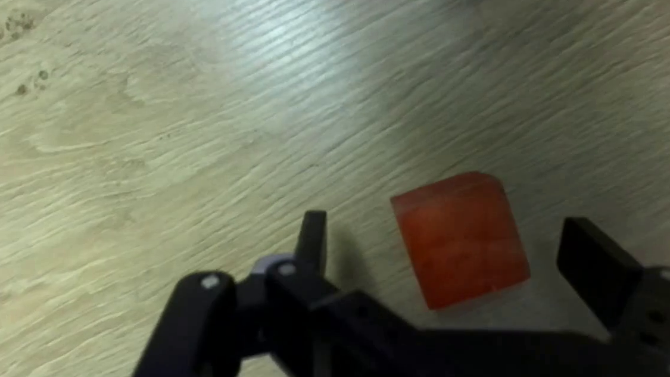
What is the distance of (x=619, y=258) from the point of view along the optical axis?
0.401 feet

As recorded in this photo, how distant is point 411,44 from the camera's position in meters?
0.191

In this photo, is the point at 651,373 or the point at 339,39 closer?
the point at 651,373

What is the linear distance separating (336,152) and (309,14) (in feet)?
0.202

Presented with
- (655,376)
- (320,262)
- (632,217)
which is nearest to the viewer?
(655,376)

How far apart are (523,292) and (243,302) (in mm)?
130

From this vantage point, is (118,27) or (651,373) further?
(118,27)

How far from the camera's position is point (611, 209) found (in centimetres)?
18.3

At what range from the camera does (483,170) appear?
0.613 feet

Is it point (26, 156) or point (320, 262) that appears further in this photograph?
point (26, 156)

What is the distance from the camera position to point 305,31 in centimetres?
19.2

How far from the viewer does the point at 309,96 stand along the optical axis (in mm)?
192

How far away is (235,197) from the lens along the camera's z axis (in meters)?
0.194

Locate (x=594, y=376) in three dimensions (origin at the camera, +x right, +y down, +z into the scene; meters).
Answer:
(0.045, 0.033, 0.074)

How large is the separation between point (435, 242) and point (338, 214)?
4.6 cm

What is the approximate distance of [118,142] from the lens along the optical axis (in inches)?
7.95

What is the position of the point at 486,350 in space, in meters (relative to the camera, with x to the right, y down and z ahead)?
(0.031, 0.033, 0.088)

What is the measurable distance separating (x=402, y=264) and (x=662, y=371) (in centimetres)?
12.0

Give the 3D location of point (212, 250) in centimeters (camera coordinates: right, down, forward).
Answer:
(-5.4, 2.7, 19.4)

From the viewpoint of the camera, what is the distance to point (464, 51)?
191 mm

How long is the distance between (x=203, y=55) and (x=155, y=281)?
0.338 ft

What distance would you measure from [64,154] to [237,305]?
0.472 feet

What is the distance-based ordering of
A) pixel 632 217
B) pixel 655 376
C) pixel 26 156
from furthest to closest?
1. pixel 26 156
2. pixel 632 217
3. pixel 655 376
